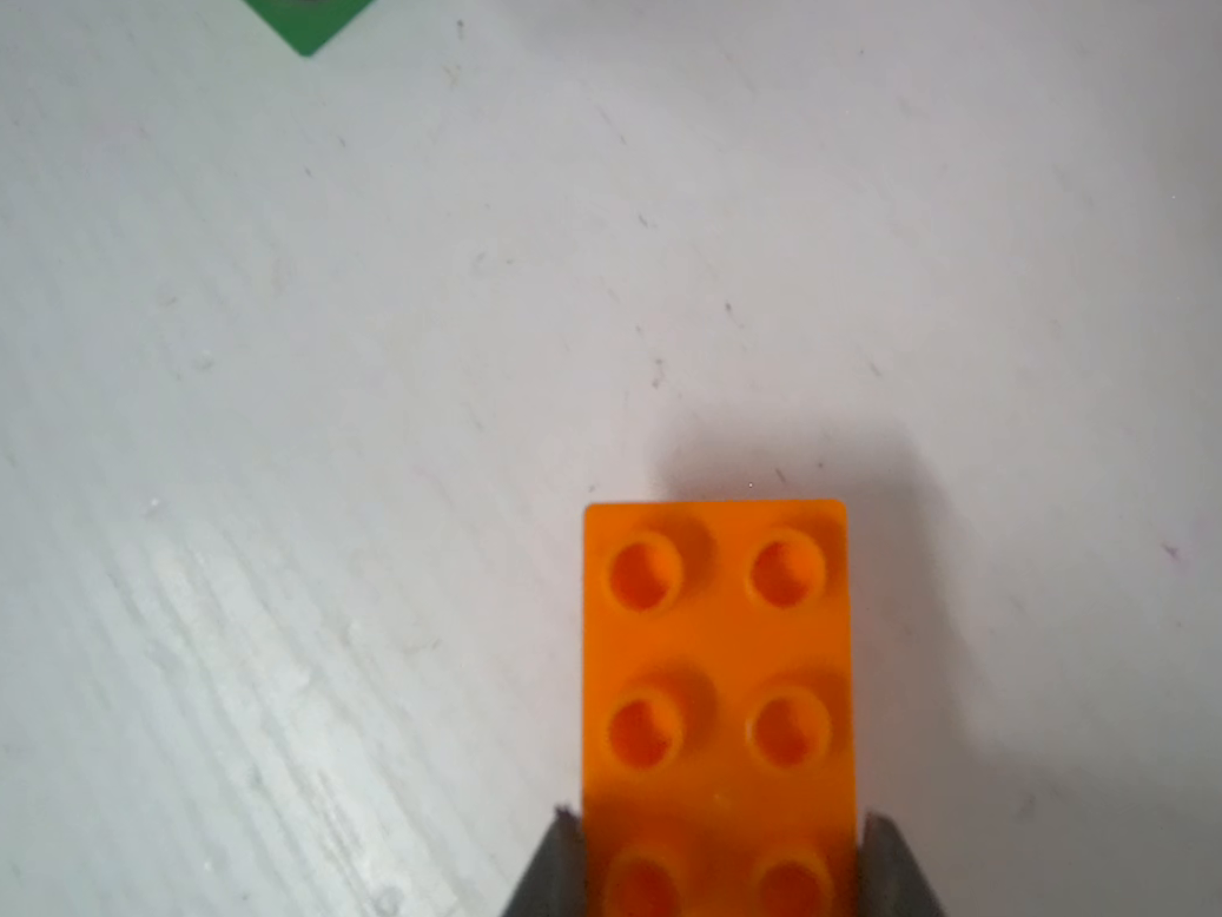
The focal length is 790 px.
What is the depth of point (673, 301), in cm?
11.8
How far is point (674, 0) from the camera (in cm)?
12.3
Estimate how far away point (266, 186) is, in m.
0.12
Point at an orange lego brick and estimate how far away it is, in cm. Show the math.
Position in the image: (717, 803)
Edges: (582, 813), (855, 809)
Apparent size = √((855 - 582)² + (813 - 809)²) = 273 px
Real size ≈ 3.0 cm
Depth = focal length × real size / apparent size = 790 × 3.0 / 273 = 8.7 cm
